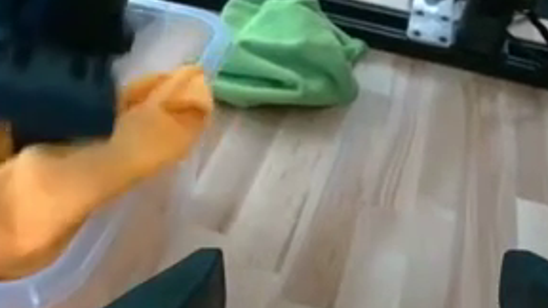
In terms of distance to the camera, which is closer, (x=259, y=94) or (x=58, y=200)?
(x=58, y=200)

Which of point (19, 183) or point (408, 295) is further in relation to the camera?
point (408, 295)

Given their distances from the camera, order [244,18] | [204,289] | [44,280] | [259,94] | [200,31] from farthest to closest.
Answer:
[244,18] → [259,94] → [200,31] → [44,280] → [204,289]

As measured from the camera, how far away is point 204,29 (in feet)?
1.344

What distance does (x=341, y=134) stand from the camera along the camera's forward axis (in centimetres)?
58.2

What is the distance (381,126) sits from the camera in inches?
23.49

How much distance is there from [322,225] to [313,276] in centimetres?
5.4

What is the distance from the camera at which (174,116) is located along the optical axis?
1.049 ft

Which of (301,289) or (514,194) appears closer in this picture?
(301,289)

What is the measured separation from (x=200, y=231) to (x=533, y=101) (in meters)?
0.407

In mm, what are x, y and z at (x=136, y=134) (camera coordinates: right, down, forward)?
(-64, -9, 296)

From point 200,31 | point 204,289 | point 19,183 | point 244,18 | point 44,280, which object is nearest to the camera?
point 204,289

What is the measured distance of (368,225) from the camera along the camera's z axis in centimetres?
49.2

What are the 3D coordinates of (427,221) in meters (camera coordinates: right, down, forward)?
(0.127, 0.056, 0.500)

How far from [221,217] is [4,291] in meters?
0.253

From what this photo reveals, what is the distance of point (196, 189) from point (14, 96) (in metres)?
0.279

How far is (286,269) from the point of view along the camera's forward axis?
44.9cm

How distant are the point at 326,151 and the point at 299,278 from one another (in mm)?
151

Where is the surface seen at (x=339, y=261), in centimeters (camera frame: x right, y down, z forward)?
(5.0, 8.1, 45.9)

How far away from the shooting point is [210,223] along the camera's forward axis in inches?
18.77

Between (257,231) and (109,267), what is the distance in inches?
6.05

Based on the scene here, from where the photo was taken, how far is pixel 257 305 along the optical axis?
42.3cm

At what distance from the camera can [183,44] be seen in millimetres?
420
